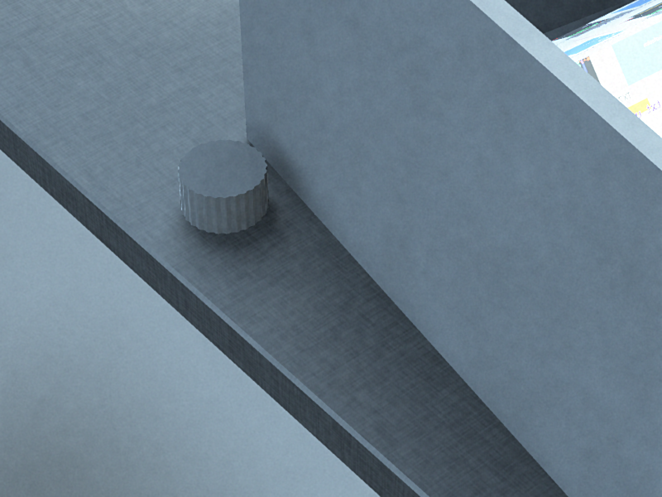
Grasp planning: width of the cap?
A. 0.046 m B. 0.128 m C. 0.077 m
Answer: A. 0.046 m
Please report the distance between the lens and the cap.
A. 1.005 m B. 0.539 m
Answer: A. 1.005 m
